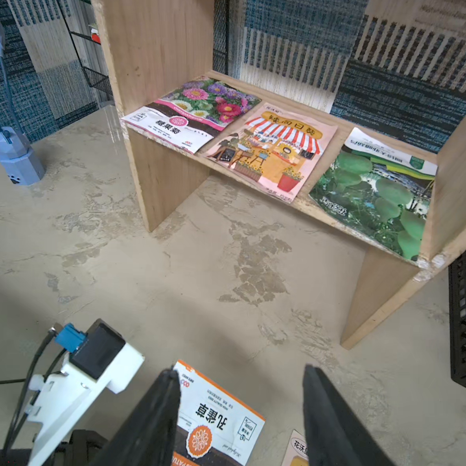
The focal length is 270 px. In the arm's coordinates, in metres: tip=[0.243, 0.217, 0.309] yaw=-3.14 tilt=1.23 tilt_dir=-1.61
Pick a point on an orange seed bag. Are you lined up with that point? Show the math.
Orange seed bag: at (215, 421)
Where the gripper would land if lowered straight down: (217, 458)
Error right in the image ≈ -0.004 m
Error up in the image ≈ 0.024 m
Image right, in the arm's axes = (cos(yaw), sin(yaw)) = (cos(-3.14), sin(-3.14)) = (-1.000, -0.002)
Image up, in the arm's axes = (-sin(yaw), cos(yaw)) = (0.002, -1.000)
Move = error right × image right + error up × image up = -0.004 × (-1.000, -0.002) + 0.024 × (0.002, -1.000) = (0.004, -0.024) m
Target = tip + move = (0.243, 0.217) + (0.004, -0.024) = (0.247, 0.193) m
Length of the move = √(0.004² + (-0.024)²) = 0.024 m
Lined up (within 0.02 m)? 0.024 ≥ 0.02, so no
